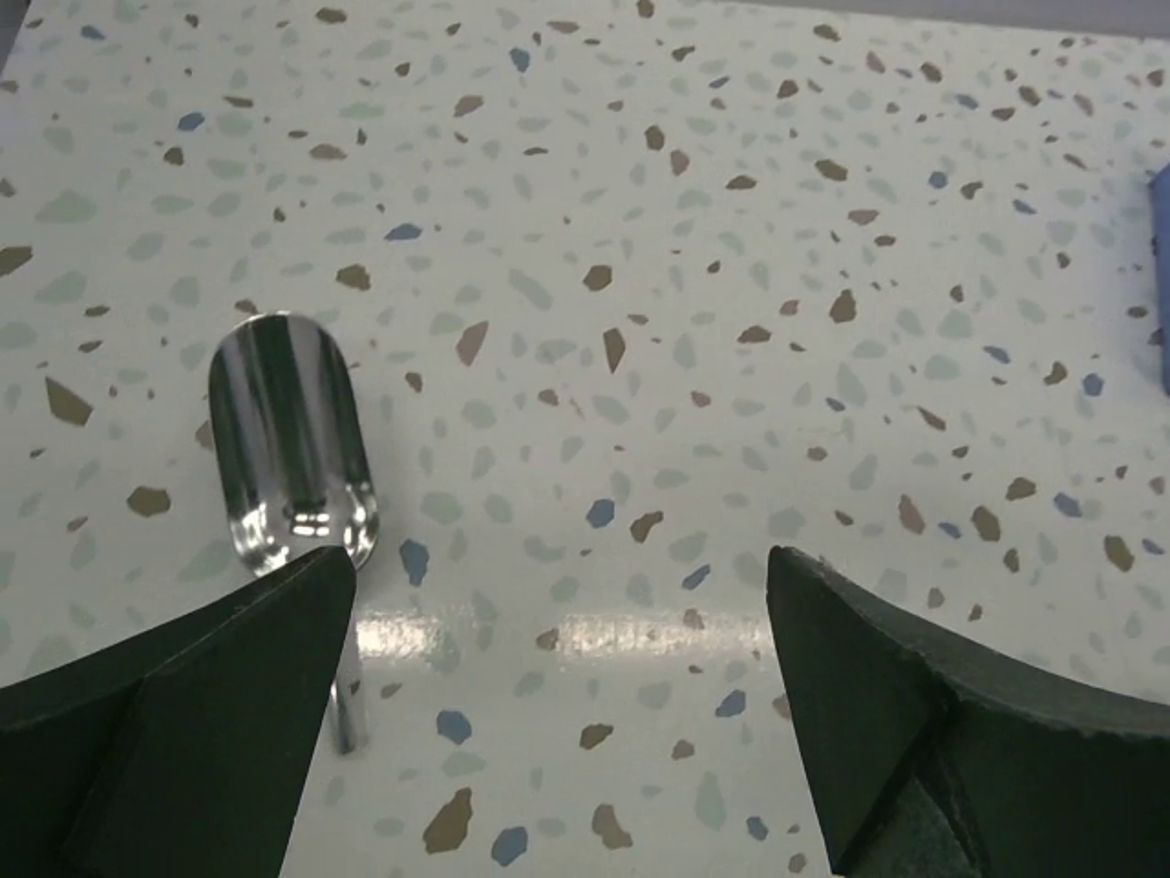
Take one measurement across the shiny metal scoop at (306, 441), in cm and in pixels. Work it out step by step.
Real size ≈ 5.5 cm
Endpoints: (218, 457), (359, 433)
Size in pixels = sqrt((359 - 218)^2 + (457 - 433)^2) = 143 px
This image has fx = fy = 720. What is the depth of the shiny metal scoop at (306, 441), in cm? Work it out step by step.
Depth = focal length * real size / size in pixels = 720 * 5.5 / 143 = 27.7 cm
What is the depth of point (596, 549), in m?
0.334
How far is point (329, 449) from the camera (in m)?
0.287
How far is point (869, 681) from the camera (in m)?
0.096
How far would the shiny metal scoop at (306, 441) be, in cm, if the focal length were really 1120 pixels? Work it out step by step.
Depth = focal length * real size / size in pixels = 1120 * 5.5 / 143 = 43.1 cm
